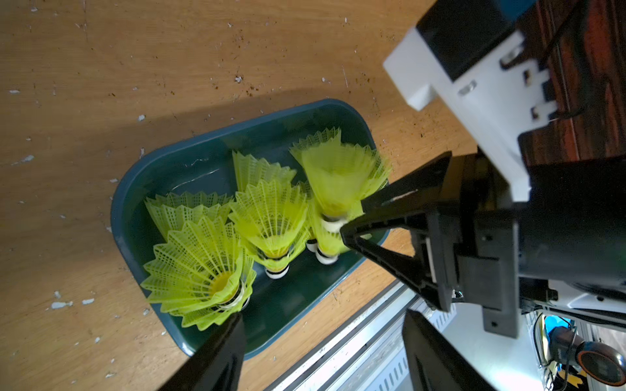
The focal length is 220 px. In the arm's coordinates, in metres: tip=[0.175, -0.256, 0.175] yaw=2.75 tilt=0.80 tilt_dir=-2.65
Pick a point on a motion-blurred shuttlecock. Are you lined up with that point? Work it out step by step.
Motion-blurred shuttlecock: at (268, 215)
Spot straight below the gripper: (251, 276)
Gap right in the image ≈ 0.014 m
Gap up in the image ≈ 0.047 m
Image right, in the arm's axes = (cos(yaw), sin(yaw)) = (cos(2.75), sin(2.75)) = (-0.924, 0.382)
Image up, in the arm's axes = (-sin(yaw), cos(yaw)) = (-0.382, -0.924)
Move = gap right × image right + gap up × image up = 0.014 × (-0.924, 0.382) + 0.047 × (-0.382, -0.924) = (-0.031, -0.038) m
Goal = tip + move = (0.175, -0.256) + (-0.031, -0.038) = (0.144, -0.294) m
Distance to move = √((-0.031)² + (-0.038)²) = 0.049 m
Lined up (within 0.02 m)? 0.049 ≥ 0.02, so no
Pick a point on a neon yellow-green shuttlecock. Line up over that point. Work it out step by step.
Neon yellow-green shuttlecock: at (253, 168)
Spot straight below the gripper: (251, 276)
Gap right in the image ≈ 0.003 m
Gap up in the image ≈ 0.087 m
Image right, in the arm's axes = (cos(yaw), sin(yaw)) = (cos(2.75), sin(2.75)) = (-0.924, 0.382)
Image up, in the arm's axes = (-sin(yaw), cos(yaw)) = (-0.382, -0.924)
Move = gap right × image right + gap up × image up = 0.003 × (-0.924, 0.382) + 0.087 × (-0.382, -0.924) = (-0.036, -0.079) m
Goal = tip + move = (0.175, -0.256) + (-0.036, -0.079) = (0.139, -0.335) m
Distance to move = √((-0.036)² + (-0.079)²) = 0.087 m
Lined up before the move (within 0.02 m)? 0.087 ≥ 0.02, so no
